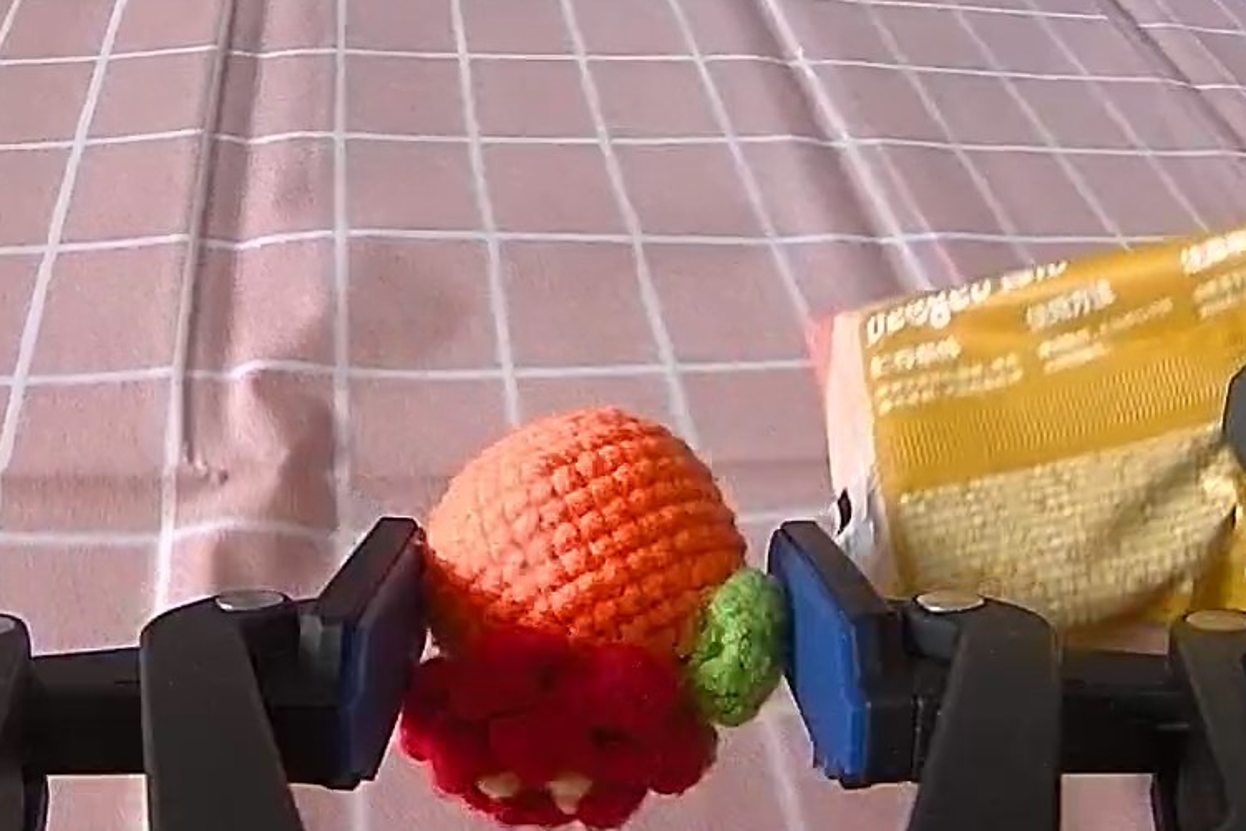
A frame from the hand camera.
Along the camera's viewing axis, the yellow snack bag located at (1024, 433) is 0.17 meters out.
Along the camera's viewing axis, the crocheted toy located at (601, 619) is 0.12 meters out.
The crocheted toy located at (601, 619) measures 0.04 meters across.
